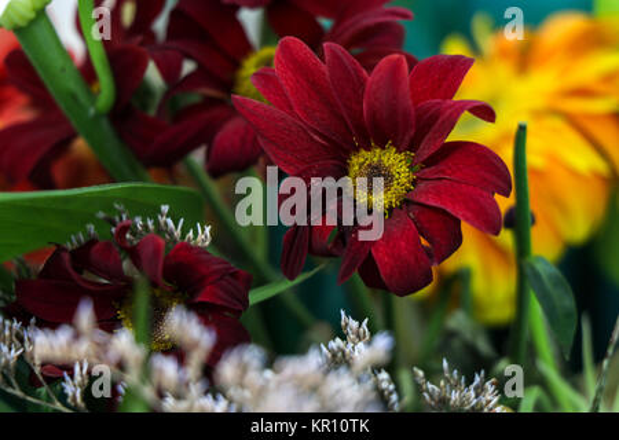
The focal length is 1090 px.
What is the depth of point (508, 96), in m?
0.358
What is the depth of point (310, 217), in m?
0.227
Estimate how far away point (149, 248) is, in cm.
22.5
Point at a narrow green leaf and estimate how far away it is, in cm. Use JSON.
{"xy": [140, 338], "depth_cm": 22.6}
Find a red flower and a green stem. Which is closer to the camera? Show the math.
Red flower: at (380, 147), depth ≈ 23.4 cm
Green stem: at (523, 288), depth ≈ 26.6 cm
Depths: 23.4 < 26.6
Closer to the camera: red flower
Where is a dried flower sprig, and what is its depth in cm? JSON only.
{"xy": [158, 227], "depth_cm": 24.5}
